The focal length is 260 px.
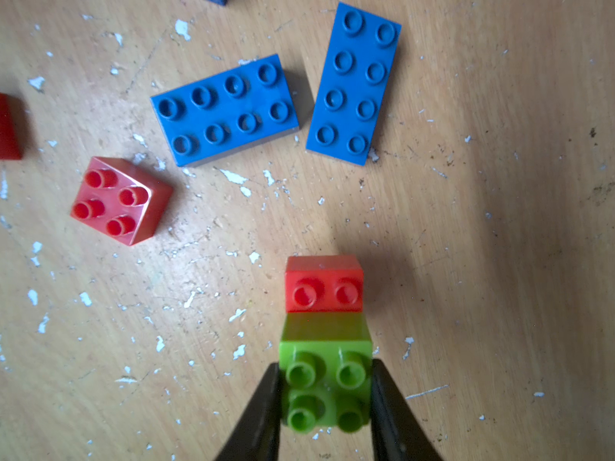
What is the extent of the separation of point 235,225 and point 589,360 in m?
0.27

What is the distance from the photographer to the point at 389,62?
0.12 m

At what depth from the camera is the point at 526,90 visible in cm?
14.3

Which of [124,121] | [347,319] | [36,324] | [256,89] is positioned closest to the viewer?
[347,319]

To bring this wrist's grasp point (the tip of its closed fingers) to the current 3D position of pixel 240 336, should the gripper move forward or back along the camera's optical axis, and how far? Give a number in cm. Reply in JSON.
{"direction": "forward", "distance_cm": 7.3}

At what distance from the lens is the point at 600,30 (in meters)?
0.14

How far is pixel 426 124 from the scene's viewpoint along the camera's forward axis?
0.14 meters

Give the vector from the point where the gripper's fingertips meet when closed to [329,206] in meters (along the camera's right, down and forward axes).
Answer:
(0.009, -0.063, 0.058)

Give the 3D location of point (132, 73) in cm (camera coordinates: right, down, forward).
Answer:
(-9.1, -7.7, 13.8)

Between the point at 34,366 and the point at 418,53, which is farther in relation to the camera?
the point at 34,366

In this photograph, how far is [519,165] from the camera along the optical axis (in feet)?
0.50

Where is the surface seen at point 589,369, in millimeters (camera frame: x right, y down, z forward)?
(207, 96, 182)

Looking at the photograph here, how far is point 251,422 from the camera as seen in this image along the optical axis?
0.227 ft

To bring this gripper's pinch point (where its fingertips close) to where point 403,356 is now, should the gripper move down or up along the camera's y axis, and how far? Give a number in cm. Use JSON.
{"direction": "down", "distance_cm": 3.0}

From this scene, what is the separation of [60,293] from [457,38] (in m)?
0.27

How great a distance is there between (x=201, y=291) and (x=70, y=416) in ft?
0.40

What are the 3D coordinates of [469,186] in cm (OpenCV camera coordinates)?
(9.8, -2.5, 15.3)

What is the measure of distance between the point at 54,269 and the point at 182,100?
0.12 metres

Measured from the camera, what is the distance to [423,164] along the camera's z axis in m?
0.15

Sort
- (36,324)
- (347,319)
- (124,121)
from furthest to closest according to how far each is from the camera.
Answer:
(36,324) > (124,121) > (347,319)

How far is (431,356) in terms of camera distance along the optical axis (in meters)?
0.18

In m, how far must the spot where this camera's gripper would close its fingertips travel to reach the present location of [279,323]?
0.08

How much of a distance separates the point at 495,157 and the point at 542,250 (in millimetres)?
68

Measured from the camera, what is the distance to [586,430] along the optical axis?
0.19 metres

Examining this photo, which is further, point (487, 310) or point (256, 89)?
point (487, 310)

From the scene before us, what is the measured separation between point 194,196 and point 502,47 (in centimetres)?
18.9
